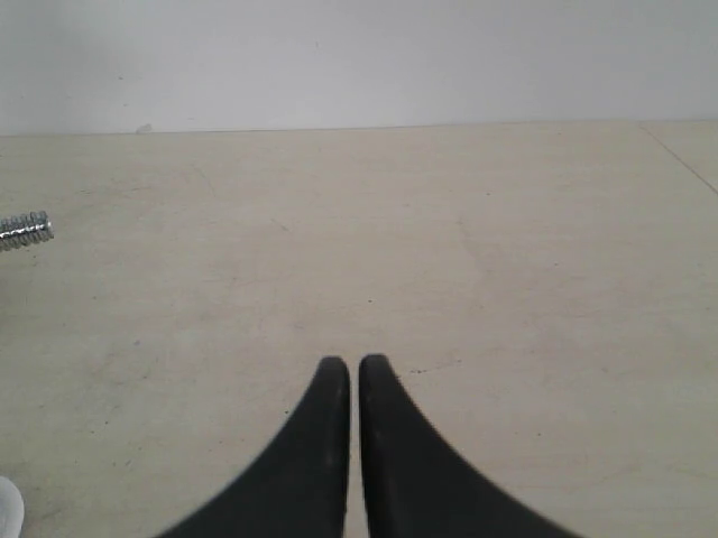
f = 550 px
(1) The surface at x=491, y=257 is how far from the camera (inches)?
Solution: approx. 17.4 inches
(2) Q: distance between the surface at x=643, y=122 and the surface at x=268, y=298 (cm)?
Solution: approx. 51.3 centimeters
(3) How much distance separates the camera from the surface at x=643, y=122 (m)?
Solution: approx. 0.661 meters
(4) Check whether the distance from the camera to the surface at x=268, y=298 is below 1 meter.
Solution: yep
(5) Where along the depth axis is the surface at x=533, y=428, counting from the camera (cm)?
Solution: approx. 30.9 centimeters
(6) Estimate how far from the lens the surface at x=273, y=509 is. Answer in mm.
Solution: approx. 64 millimeters
